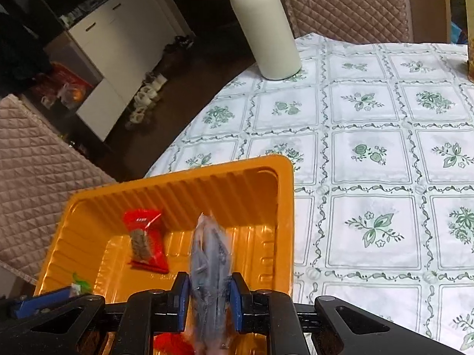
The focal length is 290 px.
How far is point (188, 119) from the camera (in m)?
1.812
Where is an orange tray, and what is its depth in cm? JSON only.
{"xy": [247, 195], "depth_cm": 24.9}
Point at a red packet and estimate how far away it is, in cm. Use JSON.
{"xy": [142, 223], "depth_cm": 28.5}
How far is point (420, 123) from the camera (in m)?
0.247
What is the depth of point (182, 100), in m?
1.986
